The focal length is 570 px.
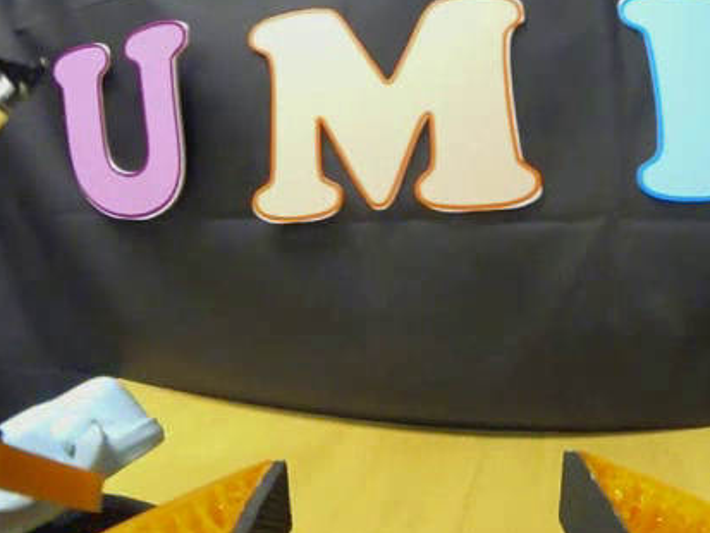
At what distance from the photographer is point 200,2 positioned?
2.257 feet

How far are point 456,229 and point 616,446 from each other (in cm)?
38.8

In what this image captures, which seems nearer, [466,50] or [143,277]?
[466,50]

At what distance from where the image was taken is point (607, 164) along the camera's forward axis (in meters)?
0.586

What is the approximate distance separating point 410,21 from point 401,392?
1.827ft

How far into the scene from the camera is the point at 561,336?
2.123 ft

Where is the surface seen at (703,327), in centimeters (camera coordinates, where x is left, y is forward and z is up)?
(-43.3, 58.5, -9.6)

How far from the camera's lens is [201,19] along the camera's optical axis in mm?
691

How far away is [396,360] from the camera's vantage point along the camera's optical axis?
2.369 ft

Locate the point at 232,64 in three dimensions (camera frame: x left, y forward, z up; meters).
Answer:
(0.173, 0.689, 0.306)

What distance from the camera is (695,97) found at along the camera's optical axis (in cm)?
53.0

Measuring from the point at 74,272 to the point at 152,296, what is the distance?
0.557 feet

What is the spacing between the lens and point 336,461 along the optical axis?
2.188ft

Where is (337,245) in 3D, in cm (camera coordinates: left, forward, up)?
(2.2, 70.1, 3.1)

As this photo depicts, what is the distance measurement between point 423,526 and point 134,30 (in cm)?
84.5

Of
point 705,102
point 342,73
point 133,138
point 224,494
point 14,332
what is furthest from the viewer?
point 14,332

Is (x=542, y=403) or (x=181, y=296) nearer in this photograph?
(x=542, y=403)

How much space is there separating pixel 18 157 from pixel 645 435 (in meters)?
1.110

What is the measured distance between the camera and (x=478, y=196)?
2.102 ft

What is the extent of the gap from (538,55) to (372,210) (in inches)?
11.85

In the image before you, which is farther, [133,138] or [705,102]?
[133,138]

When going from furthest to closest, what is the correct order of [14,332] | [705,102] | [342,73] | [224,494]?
[14,332] → [342,73] → [705,102] → [224,494]

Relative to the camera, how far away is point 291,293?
2.415 feet
